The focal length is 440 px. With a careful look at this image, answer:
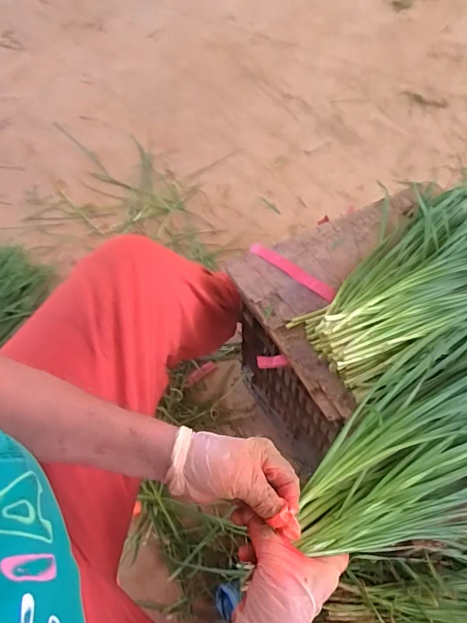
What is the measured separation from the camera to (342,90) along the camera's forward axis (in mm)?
1464

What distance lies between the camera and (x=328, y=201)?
1.197 metres

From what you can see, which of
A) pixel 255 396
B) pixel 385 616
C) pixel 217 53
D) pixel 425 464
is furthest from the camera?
pixel 217 53

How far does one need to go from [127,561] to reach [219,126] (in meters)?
1.192

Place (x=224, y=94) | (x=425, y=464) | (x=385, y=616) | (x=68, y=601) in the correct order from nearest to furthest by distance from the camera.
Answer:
(x=68, y=601) < (x=425, y=464) < (x=385, y=616) < (x=224, y=94)

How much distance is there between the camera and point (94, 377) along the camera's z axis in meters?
0.524

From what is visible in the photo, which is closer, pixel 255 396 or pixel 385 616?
pixel 385 616

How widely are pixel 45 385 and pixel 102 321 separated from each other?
143 millimetres

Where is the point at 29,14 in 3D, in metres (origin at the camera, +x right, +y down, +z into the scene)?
(-0.684, -0.965, 1.827)

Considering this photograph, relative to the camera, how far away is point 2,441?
0.282 meters

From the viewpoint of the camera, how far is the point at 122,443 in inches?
15.10

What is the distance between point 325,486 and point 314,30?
1.699 metres

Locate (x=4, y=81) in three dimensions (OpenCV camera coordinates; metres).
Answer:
(-0.686, -0.655, 1.580)

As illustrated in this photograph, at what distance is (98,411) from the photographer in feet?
1.290

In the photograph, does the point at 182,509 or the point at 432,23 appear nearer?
the point at 182,509

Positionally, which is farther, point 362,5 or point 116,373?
point 362,5

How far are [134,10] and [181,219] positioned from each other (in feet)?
3.352

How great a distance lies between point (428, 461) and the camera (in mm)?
402

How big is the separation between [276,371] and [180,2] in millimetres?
1559

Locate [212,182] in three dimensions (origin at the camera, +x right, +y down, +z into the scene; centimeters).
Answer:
(-4.8, -31.4, 127.0)

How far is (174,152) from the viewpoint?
135.0 cm

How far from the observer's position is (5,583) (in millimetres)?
223

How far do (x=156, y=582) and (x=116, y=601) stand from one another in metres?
0.351
